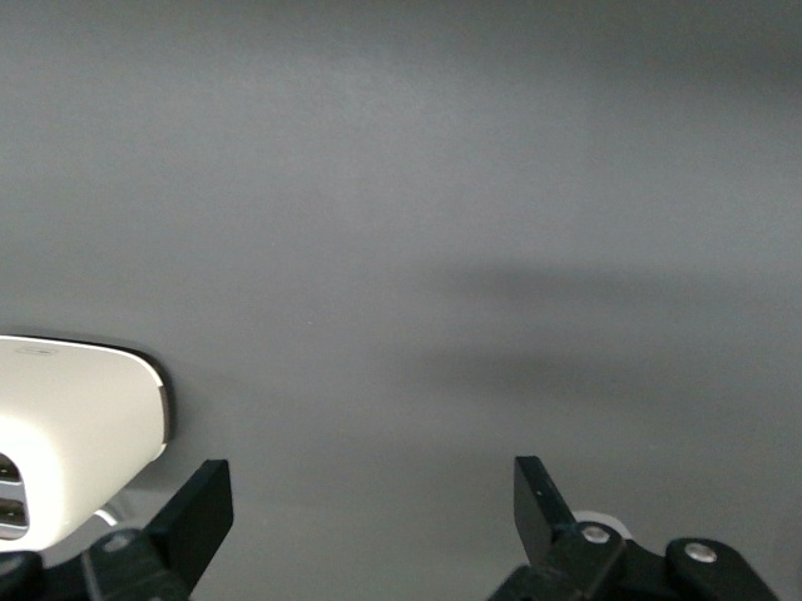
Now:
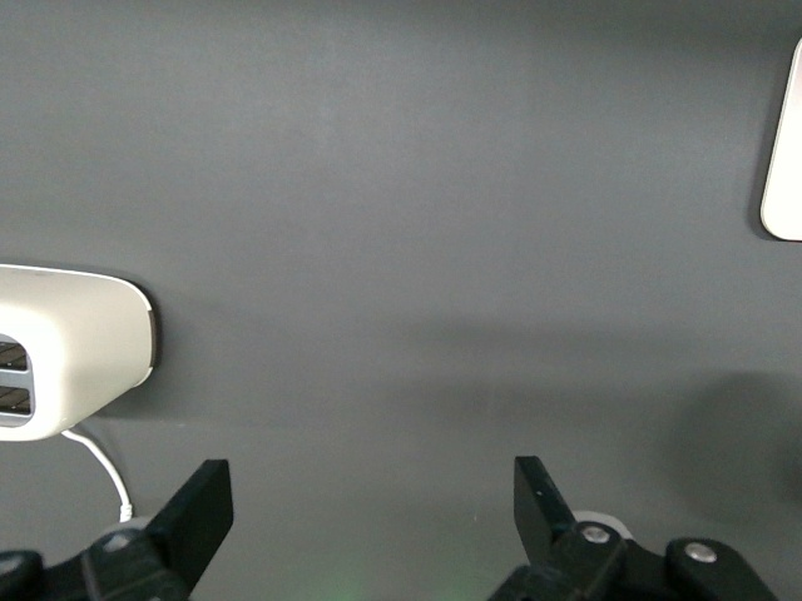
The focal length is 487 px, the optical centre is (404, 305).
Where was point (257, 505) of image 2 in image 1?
[280, 580]
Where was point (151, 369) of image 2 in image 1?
[164, 445]
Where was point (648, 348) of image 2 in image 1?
[723, 436]
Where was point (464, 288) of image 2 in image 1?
[506, 366]
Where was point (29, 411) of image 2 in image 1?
[25, 522]
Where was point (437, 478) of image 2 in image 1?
[474, 564]
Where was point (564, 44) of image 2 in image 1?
[632, 86]
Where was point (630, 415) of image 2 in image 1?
[699, 507]
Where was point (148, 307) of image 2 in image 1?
[158, 382]
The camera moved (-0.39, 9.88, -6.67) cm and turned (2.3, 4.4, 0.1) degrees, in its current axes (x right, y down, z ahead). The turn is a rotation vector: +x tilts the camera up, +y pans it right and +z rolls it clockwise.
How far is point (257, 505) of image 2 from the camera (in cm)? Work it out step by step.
In image 1: (280, 580)
Lens distortion: small
Corrected for the turn = (280, 580) rotated by (-2.3, -4.4, -0.1) degrees = (236, 614)
Parallax in y = 614 - 505 = 109 px
Pixels from centre = 614 - 305 = 309 px
Depth = (focal length * move down - pixels from centre * move ahead) / parallax = (487 * 9.88 - 309 * (-6.67)) / 109 = (4811.56 - (-2061.03)) / 109 = 6872.59 / 109 = 63.1 cm
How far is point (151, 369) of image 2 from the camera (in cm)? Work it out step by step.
In image 1: (164, 445)
Lens distortion: small
Corrected for the turn = (164, 445) rotated by (-2.3, -4.4, -0.1) degrees = (112, 473)
Parallax in y = 473 - 369 = 104 px
Pixels from centre = 473 - 305 = 168 px
Depth = (focal length * move down - pixels from centre * move ahead) / parallax = (487 * 9.88 - 168 * (-6.67)) / 104 = (4811.56 - (-1120.56)) / 104 = 5932.12 / 104 = 57.0 cm
